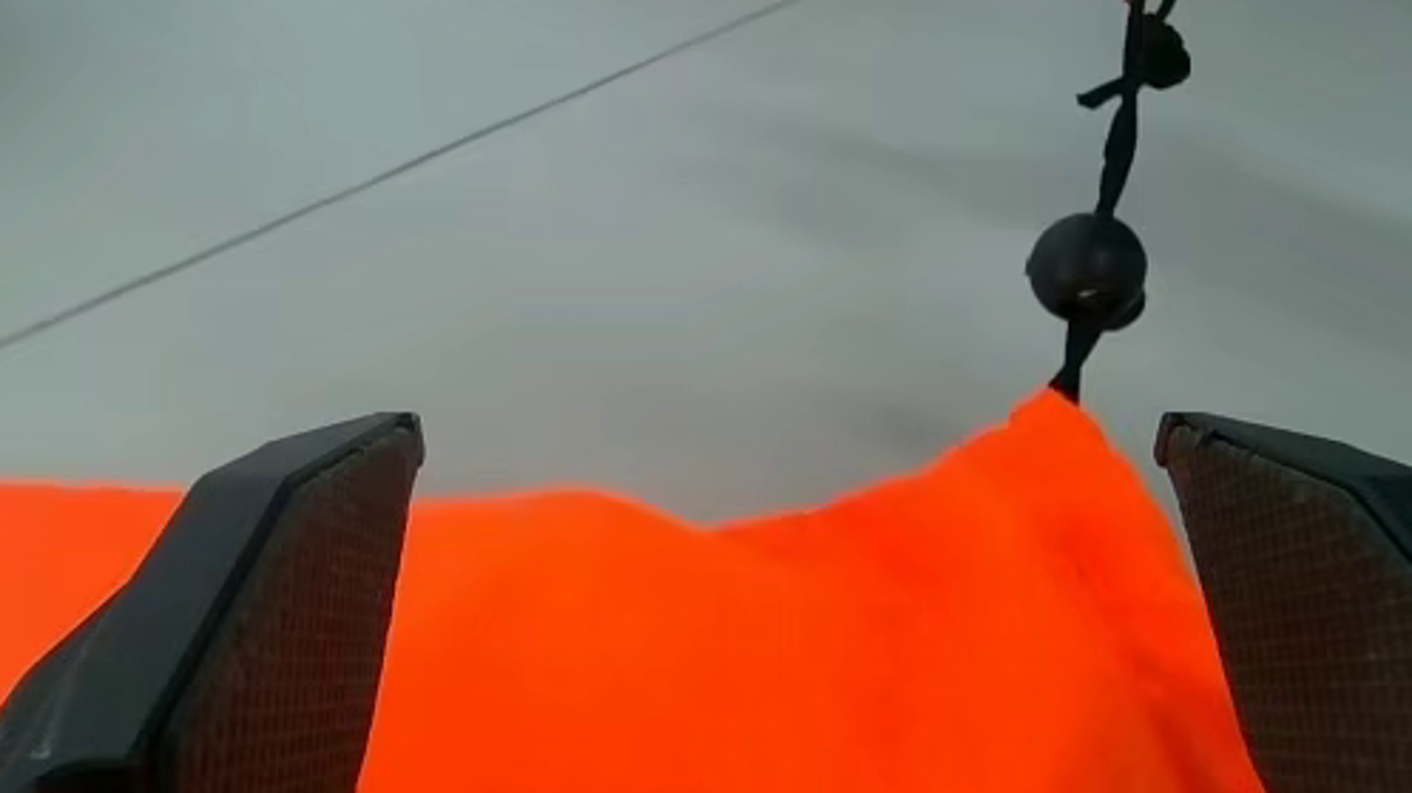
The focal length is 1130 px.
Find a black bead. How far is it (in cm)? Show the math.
Location: (1083, 268)
Endpoints: (1033, 253), (1142, 283)
Size in pixels = √((1142 - 1033)² + (283 - 253)²) = 113 px
Real size ≈ 1.7 cm
Depth = focal length · real size / size in pixels = 1130 · 1.7 / 113 = 17.0 cm
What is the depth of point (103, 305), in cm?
25.2
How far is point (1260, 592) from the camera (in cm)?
8.7
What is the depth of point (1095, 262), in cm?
16.6
